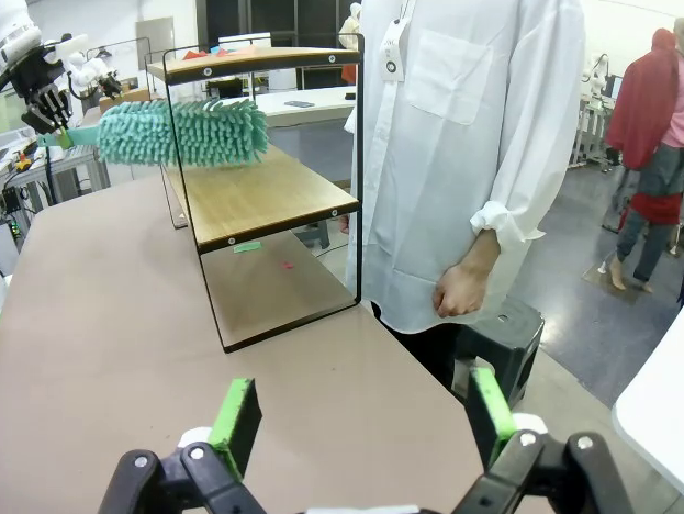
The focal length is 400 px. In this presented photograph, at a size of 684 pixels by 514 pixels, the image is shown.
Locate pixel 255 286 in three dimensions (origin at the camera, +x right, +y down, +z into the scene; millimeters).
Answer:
(-137, 45, 613)

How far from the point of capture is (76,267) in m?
0.660

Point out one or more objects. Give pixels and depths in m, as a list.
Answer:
- shelf (269,194): 0.508 m
- white shirt (468,161): 0.560 m

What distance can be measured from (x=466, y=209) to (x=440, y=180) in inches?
2.44

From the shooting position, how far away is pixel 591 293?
1.876 meters

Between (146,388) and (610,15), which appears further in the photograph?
(610,15)

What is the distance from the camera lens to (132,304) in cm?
57.1

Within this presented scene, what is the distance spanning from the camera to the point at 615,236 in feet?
7.972

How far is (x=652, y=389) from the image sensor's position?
1.302ft

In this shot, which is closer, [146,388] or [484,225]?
[146,388]

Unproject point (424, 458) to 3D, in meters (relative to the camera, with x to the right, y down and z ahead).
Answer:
(0.083, 0.204, 0.359)

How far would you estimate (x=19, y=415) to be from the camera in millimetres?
366

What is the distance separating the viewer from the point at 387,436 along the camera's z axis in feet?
1.260

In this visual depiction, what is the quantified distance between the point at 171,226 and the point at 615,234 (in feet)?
9.656

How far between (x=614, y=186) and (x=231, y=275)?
13.446ft

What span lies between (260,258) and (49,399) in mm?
416

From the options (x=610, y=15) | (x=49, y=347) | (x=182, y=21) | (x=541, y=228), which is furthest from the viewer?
(x=182, y=21)

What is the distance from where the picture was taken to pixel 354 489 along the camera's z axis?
1.091 ft
